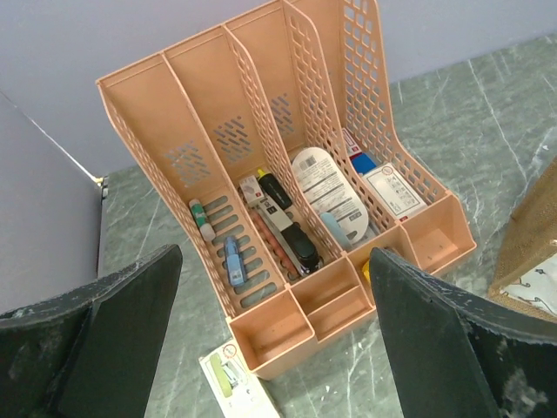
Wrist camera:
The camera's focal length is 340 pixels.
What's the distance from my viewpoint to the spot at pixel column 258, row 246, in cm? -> Estimated at 54cm.
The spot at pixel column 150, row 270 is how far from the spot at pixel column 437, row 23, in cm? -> Roughly 69cm in a straight line.
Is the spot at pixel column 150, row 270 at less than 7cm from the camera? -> No
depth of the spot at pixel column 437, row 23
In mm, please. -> The spot at pixel column 437, row 23 sits about 607mm away.
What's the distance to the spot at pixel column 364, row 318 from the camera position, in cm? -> About 43cm from the camera.
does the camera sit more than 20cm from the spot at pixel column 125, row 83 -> Yes
